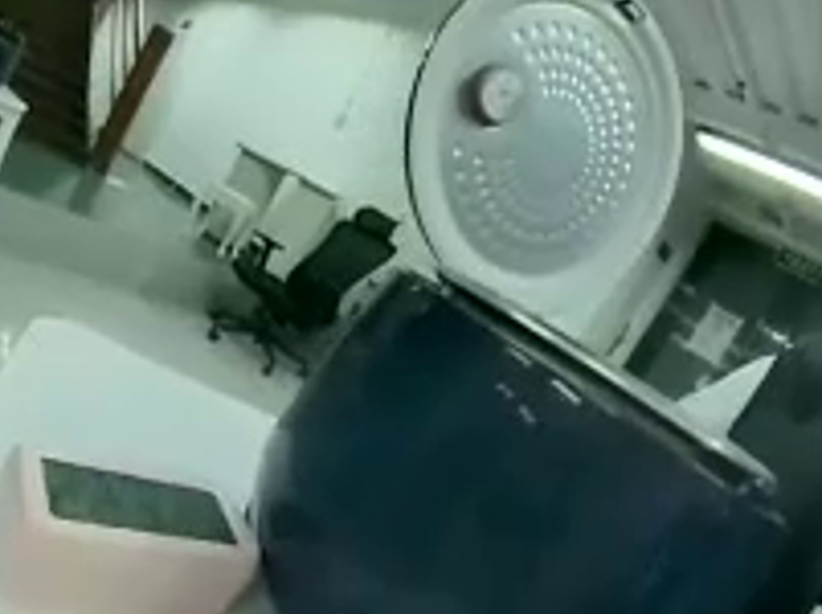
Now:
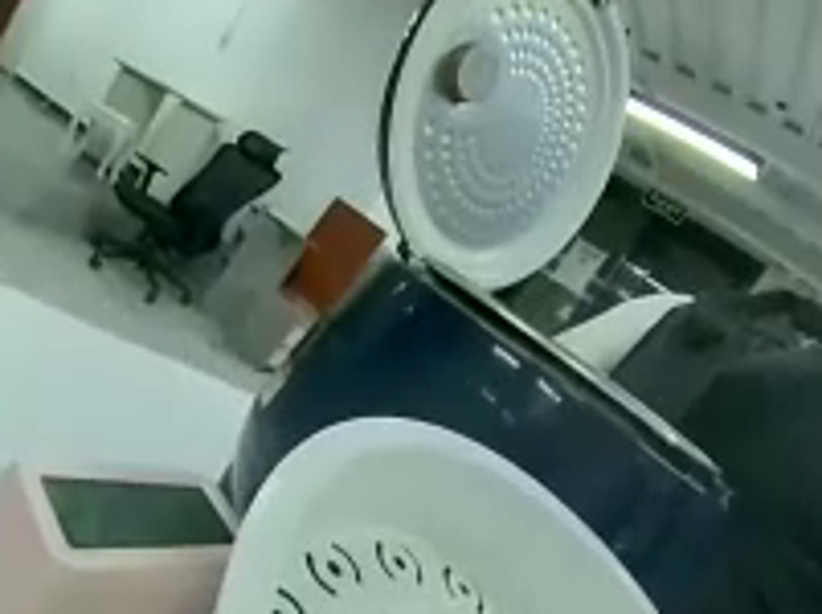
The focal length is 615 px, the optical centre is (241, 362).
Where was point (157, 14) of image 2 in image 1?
[276, 100]
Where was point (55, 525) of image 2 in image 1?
[43, 501]
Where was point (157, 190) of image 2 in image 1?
[275, 266]
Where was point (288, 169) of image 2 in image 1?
[405, 245]
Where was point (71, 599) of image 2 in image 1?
[50, 569]
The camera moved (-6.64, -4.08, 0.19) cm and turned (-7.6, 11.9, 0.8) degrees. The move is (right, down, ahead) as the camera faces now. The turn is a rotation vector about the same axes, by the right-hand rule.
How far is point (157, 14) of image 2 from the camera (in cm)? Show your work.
In image 1: (276, 100)
Lens distortion: too large to triangulate
Depth by eye ≈ 438.7 cm
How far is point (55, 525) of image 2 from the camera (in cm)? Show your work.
In image 1: (43, 501)
Lens distortion: small
Without the rotation = (43, 501) rotated by (7.6, -11.9, -0.8) degrees = (-102, 430)
Parallax in x = -102 − 55 = -157 px
Pixels from centre = -102 − 241 = -343 px
Depth = (focal length × move right − pixels from centre × move ahead) / parallax = (615 × (-6.64) − (-343) × 0.19) / (-157) = (-4083.6 − (-65.17)) / (-157) = -4018.43 / (-157) = 25.6 cm
